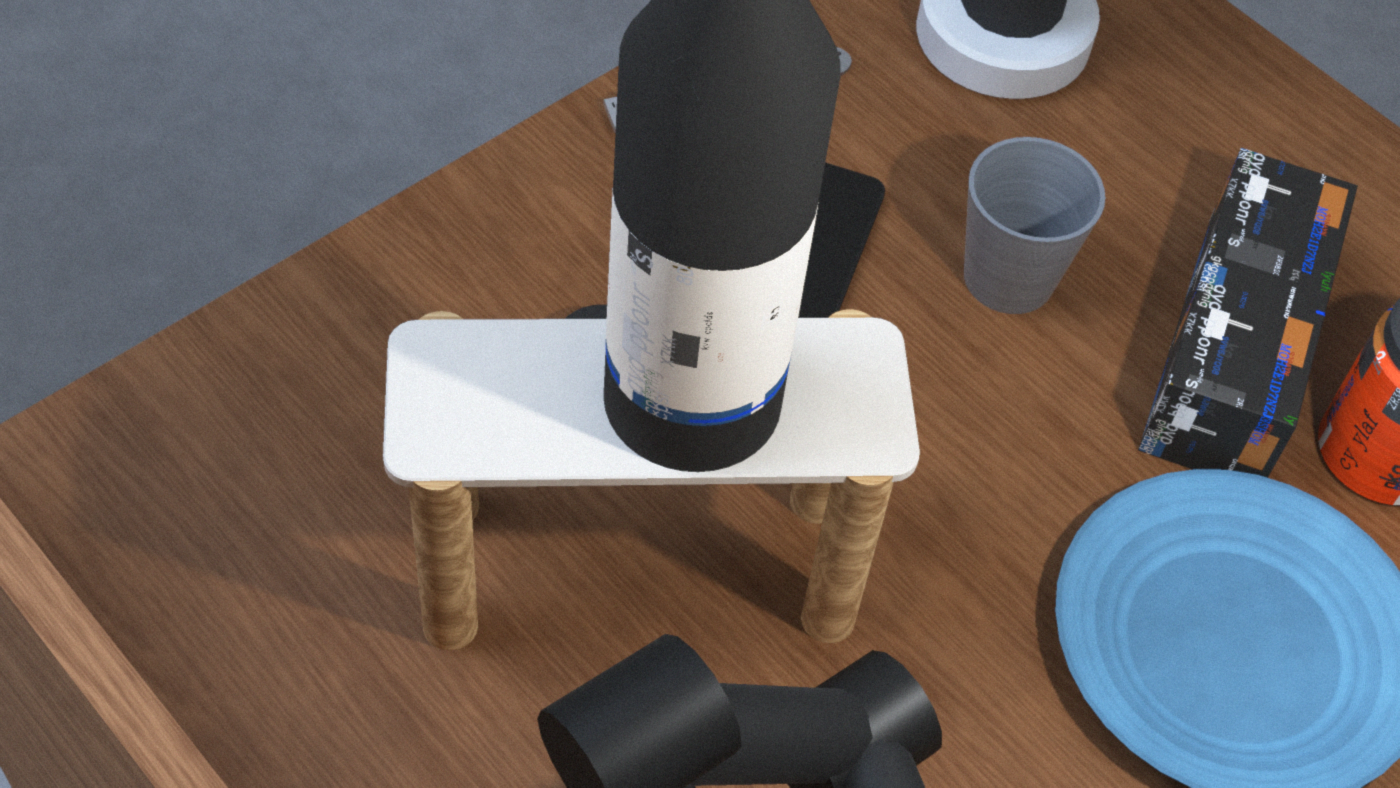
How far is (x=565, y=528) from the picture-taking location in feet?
3.646

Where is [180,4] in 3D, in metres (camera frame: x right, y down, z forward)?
(-0.655, -0.491, 2.486)

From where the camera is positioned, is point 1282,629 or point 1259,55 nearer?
point 1282,629

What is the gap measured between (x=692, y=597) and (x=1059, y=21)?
1.620ft

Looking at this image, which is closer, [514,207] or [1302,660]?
[1302,660]

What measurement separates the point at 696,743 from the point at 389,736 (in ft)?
1.113

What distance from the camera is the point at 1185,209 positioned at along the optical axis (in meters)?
1.279

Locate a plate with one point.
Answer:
[1235,632]

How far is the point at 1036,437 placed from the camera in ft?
3.833

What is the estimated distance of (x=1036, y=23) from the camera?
1.300m

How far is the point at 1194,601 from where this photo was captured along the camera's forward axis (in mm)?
1106

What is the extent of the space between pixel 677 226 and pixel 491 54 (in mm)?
1729

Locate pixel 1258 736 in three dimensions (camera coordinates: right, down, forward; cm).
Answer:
(30.1, 18.4, 106.1)

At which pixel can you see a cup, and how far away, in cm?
[1029,205], 122.4 cm

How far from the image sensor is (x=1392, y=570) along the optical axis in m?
1.105

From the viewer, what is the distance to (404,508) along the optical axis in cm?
111.2

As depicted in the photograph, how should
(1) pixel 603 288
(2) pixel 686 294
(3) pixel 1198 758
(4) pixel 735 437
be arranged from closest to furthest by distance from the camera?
(2) pixel 686 294 → (4) pixel 735 437 → (3) pixel 1198 758 → (1) pixel 603 288

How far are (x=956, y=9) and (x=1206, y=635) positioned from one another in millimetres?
465

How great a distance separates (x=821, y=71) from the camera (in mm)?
762
